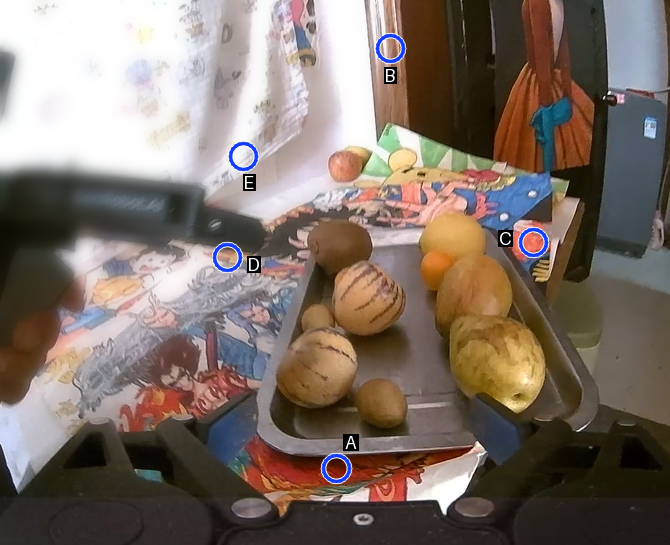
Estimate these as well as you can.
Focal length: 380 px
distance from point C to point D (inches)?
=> Around 13.6 in
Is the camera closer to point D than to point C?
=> No
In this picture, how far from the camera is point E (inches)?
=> Around 22.6 in
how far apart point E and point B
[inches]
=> Around 14.3 in
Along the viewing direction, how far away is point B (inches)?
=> Around 25.4 in
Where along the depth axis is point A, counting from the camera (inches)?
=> Around 6.9 in
